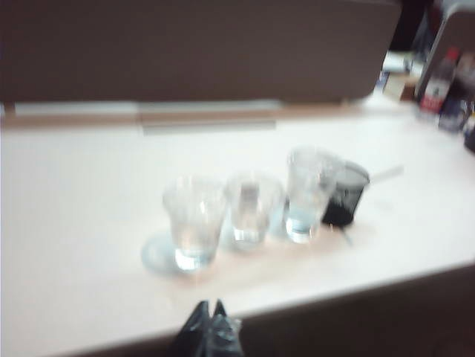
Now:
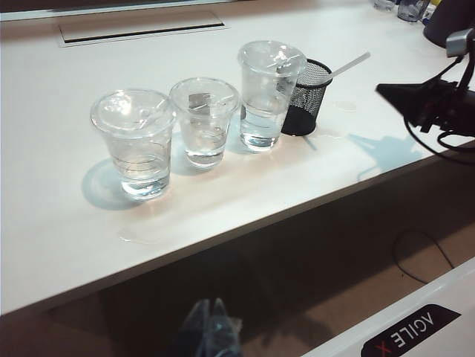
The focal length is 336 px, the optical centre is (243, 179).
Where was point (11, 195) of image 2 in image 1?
[83, 253]
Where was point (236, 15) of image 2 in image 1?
[288, 117]
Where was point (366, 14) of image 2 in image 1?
[408, 124]
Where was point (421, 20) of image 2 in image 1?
[462, 133]
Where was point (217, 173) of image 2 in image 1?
[257, 255]
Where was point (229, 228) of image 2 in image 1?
[263, 309]
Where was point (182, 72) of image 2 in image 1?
[237, 162]
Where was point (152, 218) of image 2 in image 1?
[195, 289]
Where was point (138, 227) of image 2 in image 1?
[182, 295]
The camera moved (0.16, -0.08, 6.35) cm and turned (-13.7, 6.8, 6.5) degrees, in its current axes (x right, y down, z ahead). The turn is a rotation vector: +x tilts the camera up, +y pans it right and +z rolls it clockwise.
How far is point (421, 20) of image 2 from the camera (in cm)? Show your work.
In image 1: (462, 133)
Lens distortion: small
Without the rotation = (462, 133) rotated by (13.7, -6.8, -6.5) degrees = (411, 30)
Shift in x = 411 - 421 = -10 px
Pixels from centre = 411 - 243 = 168 px
Depth = (focal length * move right - pixels from centre * move ahead) / shift = (336 * 0.16 - 168 * 6.35) / (-10) = (53.76 - 1066.8) / (-10) = -1013.04 / (-10) = 101.3 cm
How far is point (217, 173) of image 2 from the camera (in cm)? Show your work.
In image 1: (257, 255)
Lens distortion: small
Without the rotation = (257, 255) rotated by (13.7, -6.8, -6.5) degrees = (221, 174)
Shift in x = 221 - 217 = 4 px, too small to triangulate
Depth by eye ≈ 50.9 cm
